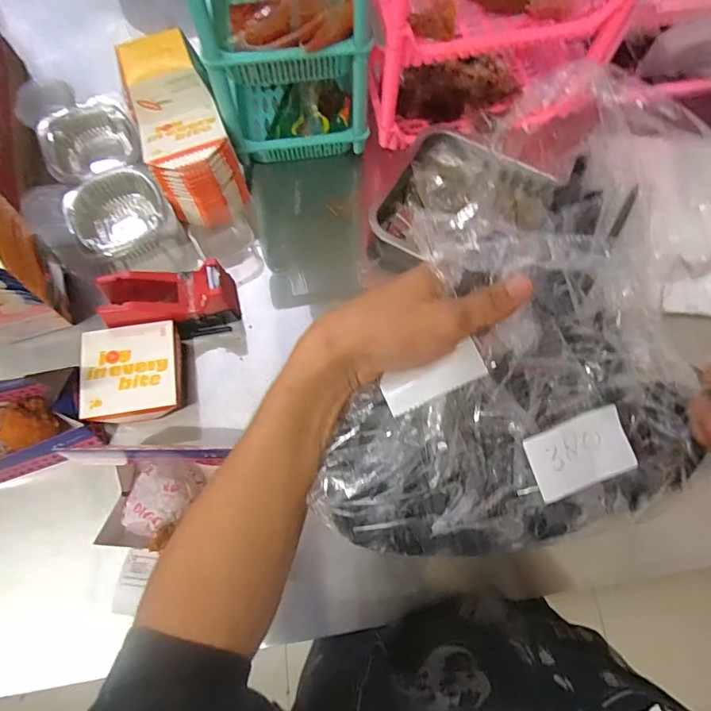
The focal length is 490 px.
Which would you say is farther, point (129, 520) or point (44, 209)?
point (44, 209)

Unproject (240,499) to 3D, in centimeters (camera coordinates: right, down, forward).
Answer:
(-6.4, 8.0, 26.9)

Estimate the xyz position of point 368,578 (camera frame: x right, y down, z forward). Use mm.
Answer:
(19, 321, 698)

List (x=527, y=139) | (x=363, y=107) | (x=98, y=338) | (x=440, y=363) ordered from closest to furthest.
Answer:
(x=440, y=363), (x=98, y=338), (x=363, y=107), (x=527, y=139)

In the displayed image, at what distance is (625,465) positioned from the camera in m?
0.29

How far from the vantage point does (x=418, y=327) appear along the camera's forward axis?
0.876 feet

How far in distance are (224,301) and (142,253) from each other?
0.19 m

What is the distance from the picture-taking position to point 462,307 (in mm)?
275

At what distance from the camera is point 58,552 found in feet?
1.85

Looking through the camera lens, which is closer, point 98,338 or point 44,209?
point 98,338

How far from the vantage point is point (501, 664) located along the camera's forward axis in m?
0.37

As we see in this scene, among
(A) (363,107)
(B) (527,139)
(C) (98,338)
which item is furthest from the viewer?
(B) (527,139)

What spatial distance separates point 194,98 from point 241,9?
13.0 cm

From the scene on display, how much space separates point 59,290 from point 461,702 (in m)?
0.62

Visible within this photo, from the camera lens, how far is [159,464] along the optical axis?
0.55 m

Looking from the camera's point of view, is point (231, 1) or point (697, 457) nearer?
point (697, 457)

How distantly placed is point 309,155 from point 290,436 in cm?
55.7

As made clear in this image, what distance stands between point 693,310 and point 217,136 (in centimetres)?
66.2

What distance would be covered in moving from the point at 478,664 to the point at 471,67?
0.74 meters

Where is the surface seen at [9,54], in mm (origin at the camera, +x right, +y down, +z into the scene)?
(-538, -469, 756)

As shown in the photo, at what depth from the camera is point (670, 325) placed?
2.224ft

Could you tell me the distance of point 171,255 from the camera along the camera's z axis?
28.38 inches

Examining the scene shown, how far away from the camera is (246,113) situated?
0.76 meters
